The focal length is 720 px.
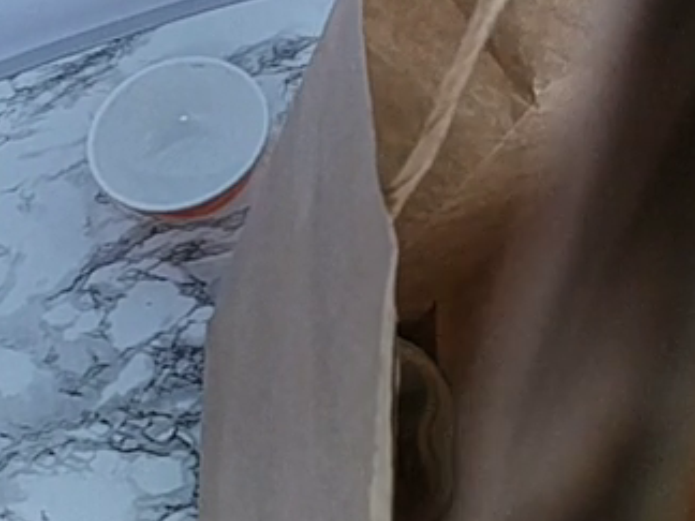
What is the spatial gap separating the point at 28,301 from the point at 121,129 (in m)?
0.130

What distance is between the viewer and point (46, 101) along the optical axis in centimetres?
52.7

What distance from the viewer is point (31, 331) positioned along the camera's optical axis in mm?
444

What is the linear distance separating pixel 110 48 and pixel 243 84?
6.56 inches

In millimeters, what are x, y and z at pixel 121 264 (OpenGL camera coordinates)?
(-149, -3, -461)

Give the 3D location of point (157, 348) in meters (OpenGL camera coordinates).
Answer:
(-0.117, -0.054, -0.435)

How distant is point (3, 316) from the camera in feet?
1.476

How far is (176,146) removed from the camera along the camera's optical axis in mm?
474

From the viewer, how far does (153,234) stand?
47.0cm

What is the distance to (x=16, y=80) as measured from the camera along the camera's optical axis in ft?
1.775

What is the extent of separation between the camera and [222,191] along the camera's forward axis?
0.421 meters

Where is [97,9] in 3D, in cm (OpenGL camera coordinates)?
(-21.2, 21.1, -56.4)

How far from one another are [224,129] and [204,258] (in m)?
0.085

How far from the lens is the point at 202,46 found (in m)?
0.542

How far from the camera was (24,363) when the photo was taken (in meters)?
0.434
